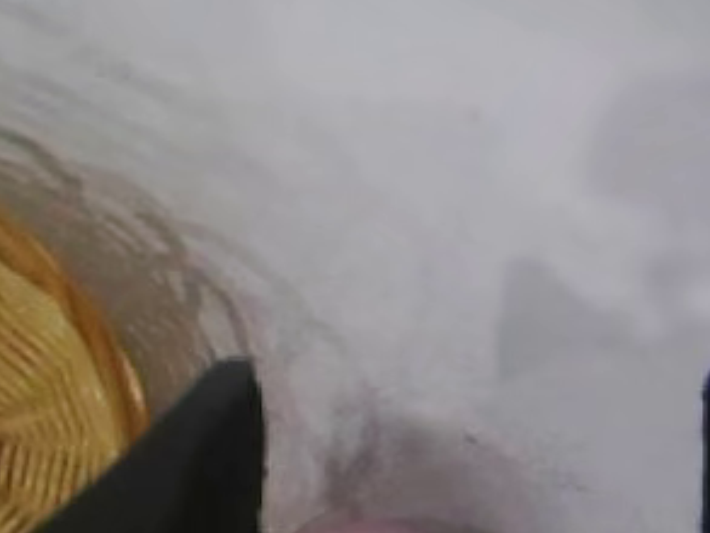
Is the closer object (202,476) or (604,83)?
(202,476)

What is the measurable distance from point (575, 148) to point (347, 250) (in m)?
0.048

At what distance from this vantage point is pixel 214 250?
9.76 inches

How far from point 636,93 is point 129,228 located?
4.09 inches

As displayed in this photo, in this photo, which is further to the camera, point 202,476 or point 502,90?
point 502,90

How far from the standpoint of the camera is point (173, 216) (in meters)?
0.251

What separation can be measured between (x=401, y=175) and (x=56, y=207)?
0.073m

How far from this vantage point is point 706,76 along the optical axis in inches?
8.48

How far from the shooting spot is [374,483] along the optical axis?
23.7 centimetres

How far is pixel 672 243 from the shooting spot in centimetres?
21.7

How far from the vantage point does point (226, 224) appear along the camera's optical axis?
0.247 metres

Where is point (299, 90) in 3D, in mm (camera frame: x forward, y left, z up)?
(242, 11, 34)

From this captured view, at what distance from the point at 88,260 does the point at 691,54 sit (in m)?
0.125

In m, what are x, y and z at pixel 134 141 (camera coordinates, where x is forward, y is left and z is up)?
(0.254, 0.044, 0.025)

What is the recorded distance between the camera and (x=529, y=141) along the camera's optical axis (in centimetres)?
22.6

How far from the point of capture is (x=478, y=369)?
0.230m

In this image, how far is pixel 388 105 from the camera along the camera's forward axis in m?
0.236

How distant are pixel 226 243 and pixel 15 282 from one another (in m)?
0.041

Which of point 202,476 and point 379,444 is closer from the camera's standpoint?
point 202,476

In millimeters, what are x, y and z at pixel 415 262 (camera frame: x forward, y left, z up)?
(234, -11, 1)

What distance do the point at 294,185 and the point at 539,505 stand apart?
0.246 ft
